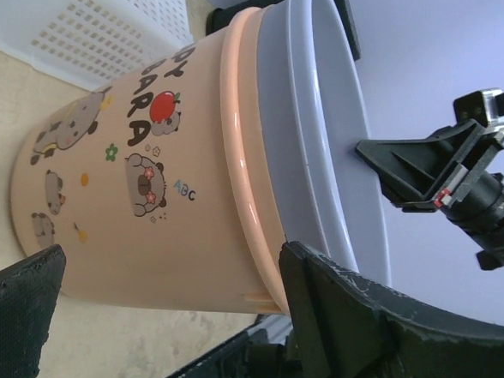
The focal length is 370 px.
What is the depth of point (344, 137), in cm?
35.5
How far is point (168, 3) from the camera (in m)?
0.443
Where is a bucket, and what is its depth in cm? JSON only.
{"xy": [183, 171], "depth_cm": 19.7}
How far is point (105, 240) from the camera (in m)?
0.236
